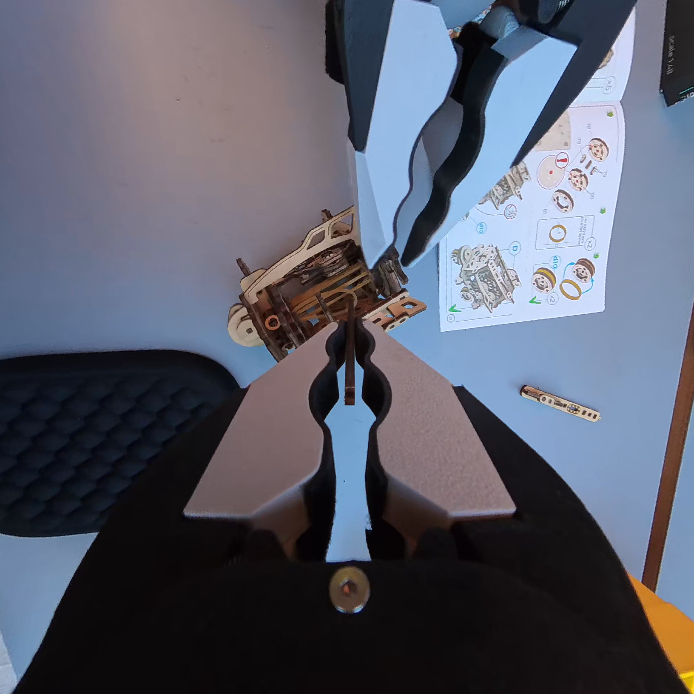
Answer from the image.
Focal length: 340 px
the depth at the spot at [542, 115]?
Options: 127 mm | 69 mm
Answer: 127 mm
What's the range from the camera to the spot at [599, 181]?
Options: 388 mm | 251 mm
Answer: 251 mm
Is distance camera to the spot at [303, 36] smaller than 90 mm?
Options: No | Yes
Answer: No
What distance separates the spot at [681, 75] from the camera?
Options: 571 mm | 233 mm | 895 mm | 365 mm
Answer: 233 mm
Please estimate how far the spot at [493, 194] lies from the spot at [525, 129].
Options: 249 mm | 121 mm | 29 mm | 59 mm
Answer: 121 mm
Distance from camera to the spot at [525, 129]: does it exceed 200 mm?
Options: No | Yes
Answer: No
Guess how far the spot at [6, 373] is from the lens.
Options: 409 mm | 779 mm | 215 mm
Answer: 215 mm
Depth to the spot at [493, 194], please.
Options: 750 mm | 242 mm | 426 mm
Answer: 242 mm
